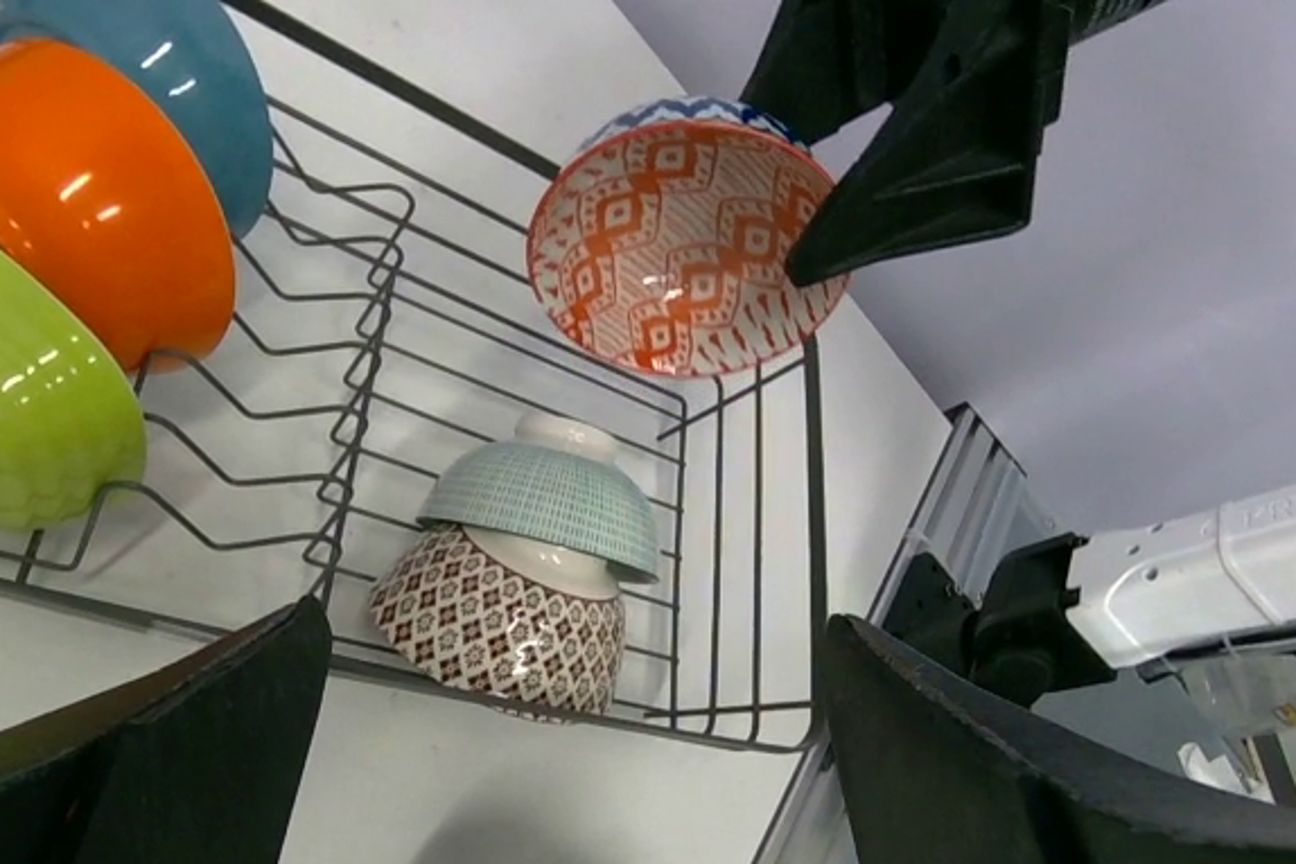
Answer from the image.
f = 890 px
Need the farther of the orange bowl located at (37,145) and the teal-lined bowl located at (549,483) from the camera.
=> The teal-lined bowl
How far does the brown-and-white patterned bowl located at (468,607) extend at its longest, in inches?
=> 4.1 inches
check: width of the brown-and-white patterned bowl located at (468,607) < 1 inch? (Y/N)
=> N
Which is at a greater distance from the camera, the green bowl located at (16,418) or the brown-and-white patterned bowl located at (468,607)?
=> The brown-and-white patterned bowl
